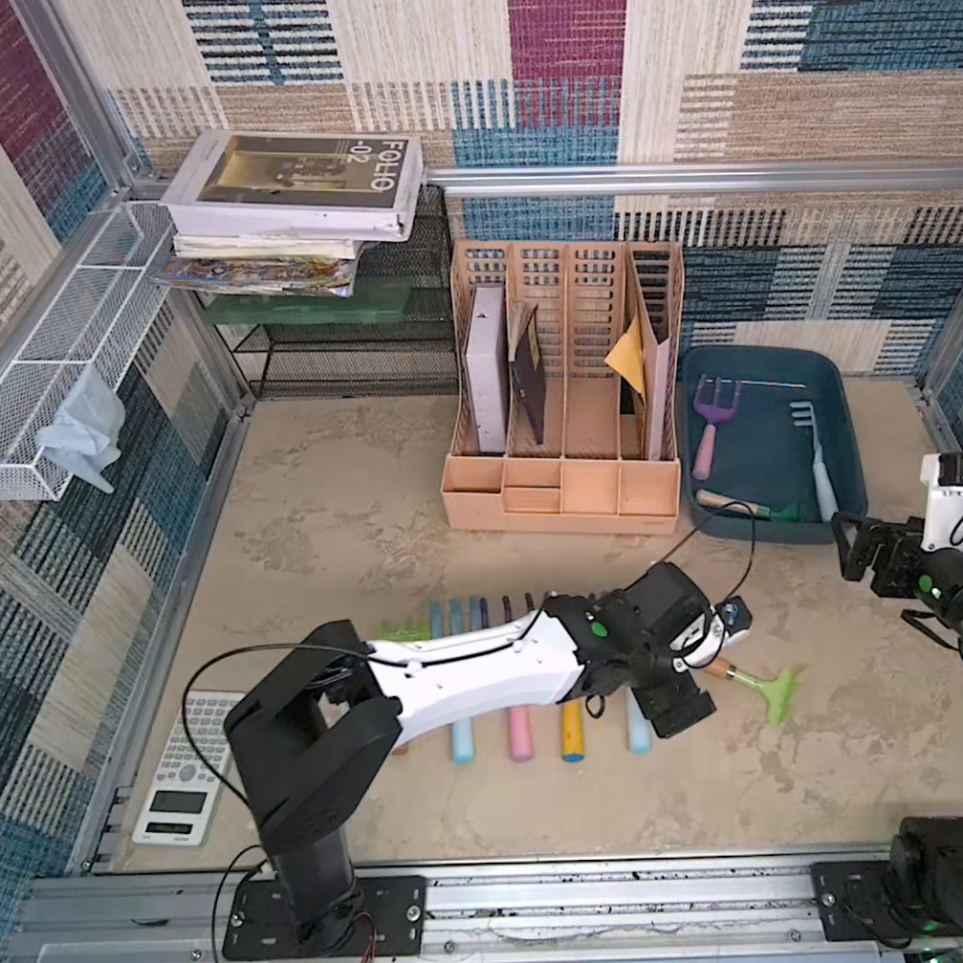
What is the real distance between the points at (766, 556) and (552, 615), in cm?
51.8
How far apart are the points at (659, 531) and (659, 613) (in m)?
0.395
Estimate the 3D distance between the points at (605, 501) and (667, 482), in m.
0.092
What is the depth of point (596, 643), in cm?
61.2
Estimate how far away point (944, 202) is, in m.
1.025
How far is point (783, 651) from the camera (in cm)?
94.9
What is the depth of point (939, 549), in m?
0.673
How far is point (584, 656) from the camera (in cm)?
59.0
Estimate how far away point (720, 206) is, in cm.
102.9
